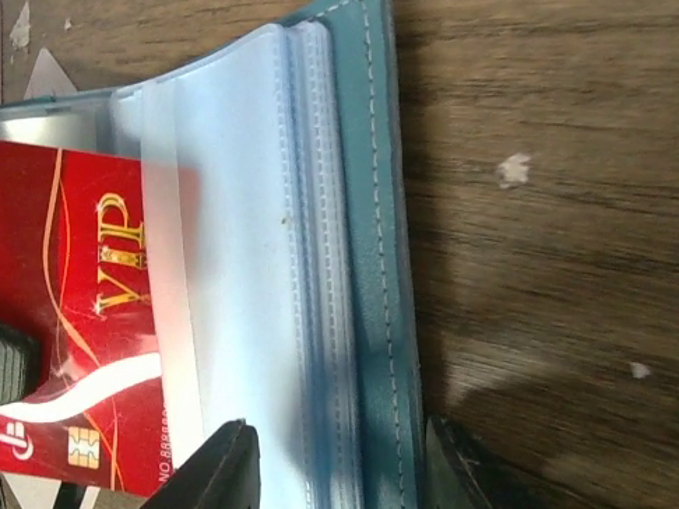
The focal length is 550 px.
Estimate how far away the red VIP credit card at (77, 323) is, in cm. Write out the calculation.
Real span ≈ 8.4 cm
Opposite edges: (75, 483), (80, 153)
Span in pixels = √((80 - 75)² + (483 - 153)²) = 330 px
Depth = focal length · real span / span in pixels = 550 · 8.4 / 330 = 14.0 cm
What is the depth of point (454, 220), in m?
0.094
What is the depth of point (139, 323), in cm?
13.1
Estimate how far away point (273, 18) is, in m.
0.116
